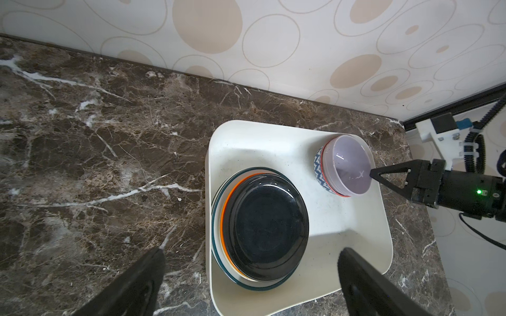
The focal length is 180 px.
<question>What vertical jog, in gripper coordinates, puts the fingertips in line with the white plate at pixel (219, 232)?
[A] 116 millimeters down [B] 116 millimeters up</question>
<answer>A</answer>
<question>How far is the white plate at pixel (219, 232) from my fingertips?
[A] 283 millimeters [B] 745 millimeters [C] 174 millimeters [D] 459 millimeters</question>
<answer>C</answer>
